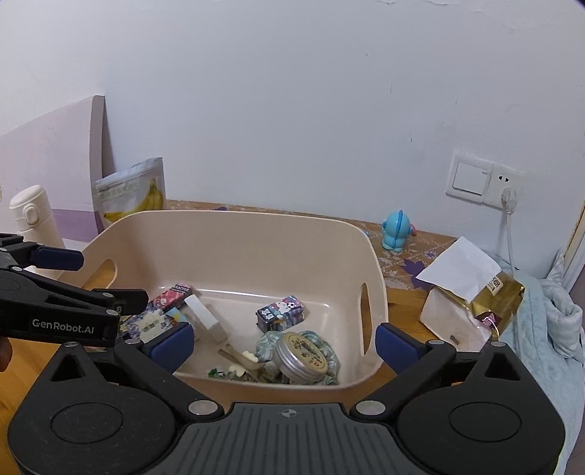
Let me know the depth of the spot at pixel (155, 134). Answer in centimetres. Digits only.
Answer:
56.4
I'd like the distance from the camera to the spot at pixel (80, 173). Answer in centimetres. Digits only.
Answer:
56.1
Camera distance of the spot at pixel (67, 161)? Answer in centimetres. Digits only.
Answer:
56.2
